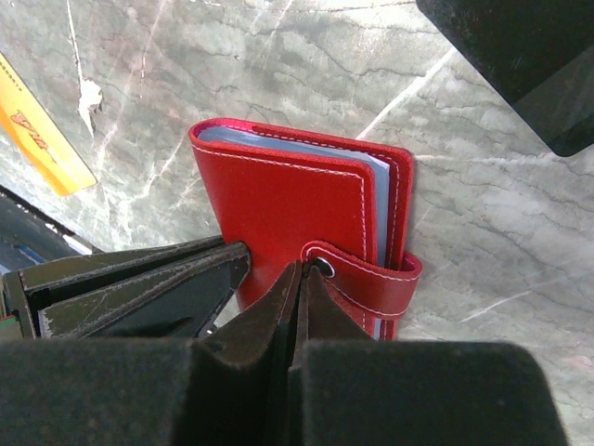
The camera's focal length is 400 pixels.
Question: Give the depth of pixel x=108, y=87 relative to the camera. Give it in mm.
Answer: Approx. 175 millimeters.

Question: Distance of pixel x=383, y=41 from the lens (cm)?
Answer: Approx. 10.7 centimeters.

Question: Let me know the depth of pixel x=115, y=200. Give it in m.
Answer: Approx. 0.229 meters.

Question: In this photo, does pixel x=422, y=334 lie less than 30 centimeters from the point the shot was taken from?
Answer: Yep.

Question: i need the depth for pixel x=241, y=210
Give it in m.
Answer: Approx. 0.157 meters.

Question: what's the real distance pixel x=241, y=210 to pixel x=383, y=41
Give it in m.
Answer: Approx. 0.080 meters.

